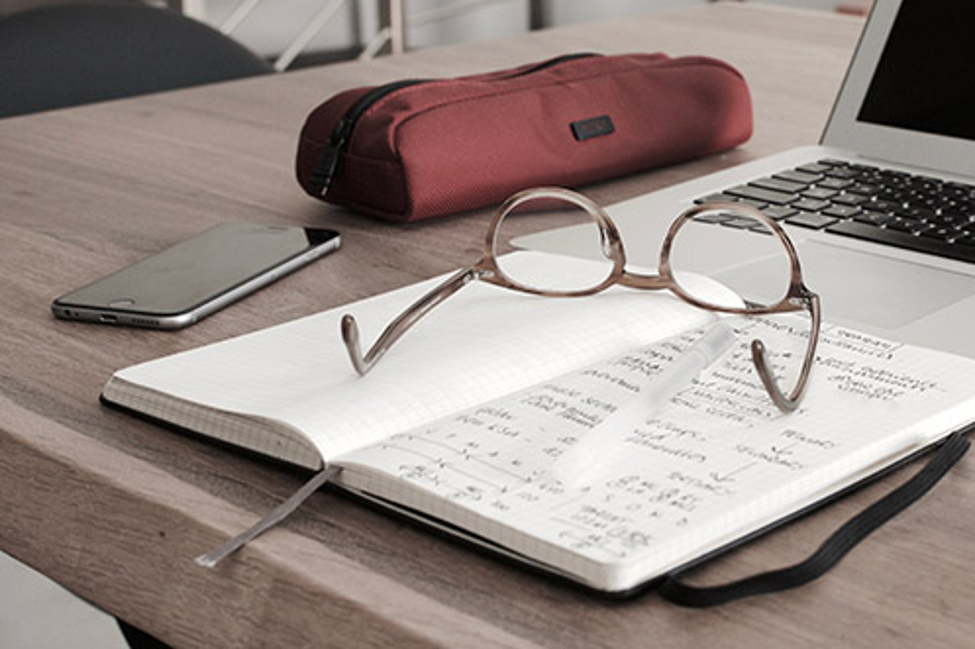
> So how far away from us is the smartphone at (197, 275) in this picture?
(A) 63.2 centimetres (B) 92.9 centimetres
(B) 92.9 centimetres
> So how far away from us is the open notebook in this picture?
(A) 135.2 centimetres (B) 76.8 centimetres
(B) 76.8 centimetres
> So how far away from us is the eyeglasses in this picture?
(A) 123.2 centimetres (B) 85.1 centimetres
(B) 85.1 centimetres
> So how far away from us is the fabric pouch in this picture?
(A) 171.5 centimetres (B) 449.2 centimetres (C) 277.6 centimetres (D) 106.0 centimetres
(D) 106.0 centimetres
